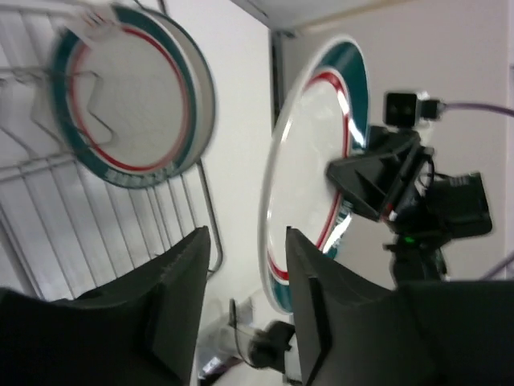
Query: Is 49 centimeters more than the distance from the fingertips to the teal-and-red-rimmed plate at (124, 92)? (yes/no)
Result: yes
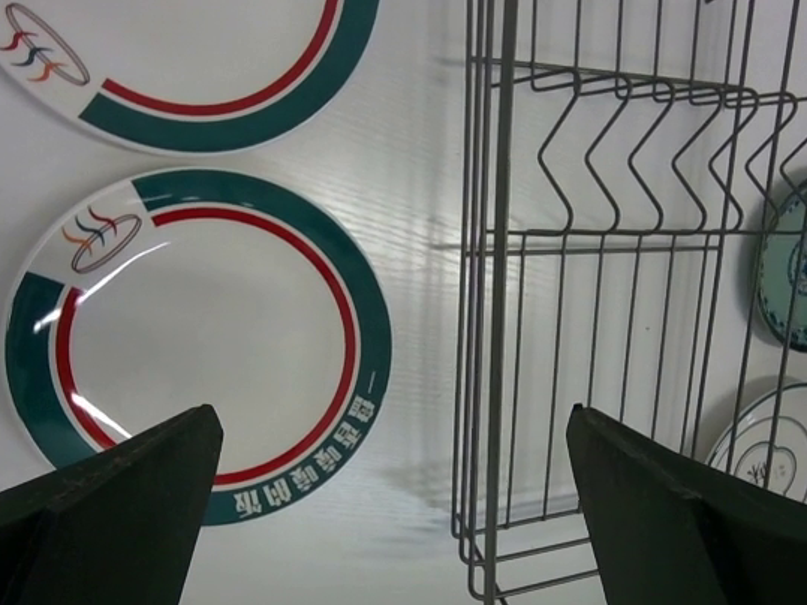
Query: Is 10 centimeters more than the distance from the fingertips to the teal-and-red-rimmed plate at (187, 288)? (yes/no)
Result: no
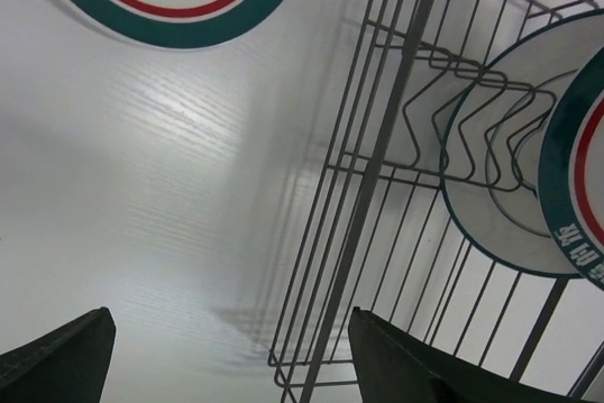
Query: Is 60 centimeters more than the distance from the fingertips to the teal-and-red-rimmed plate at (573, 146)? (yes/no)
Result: yes
